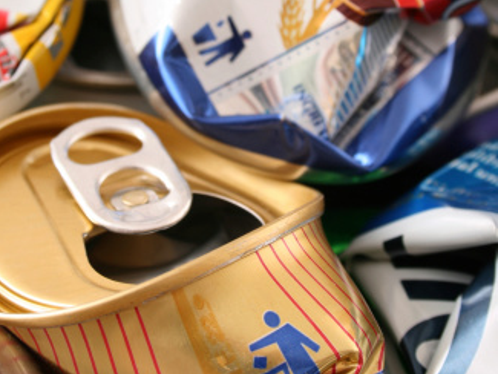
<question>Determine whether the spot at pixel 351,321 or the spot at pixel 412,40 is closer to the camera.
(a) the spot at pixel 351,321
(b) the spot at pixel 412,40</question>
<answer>a</answer>
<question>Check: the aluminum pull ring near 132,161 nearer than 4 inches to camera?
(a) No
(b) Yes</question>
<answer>a</answer>
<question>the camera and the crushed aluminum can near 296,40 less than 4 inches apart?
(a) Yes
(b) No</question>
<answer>b</answer>
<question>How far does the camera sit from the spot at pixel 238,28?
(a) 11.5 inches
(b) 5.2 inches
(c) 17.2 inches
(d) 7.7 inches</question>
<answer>d</answer>
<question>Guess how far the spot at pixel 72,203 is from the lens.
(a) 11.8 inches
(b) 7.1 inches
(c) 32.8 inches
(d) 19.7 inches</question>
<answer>b</answer>
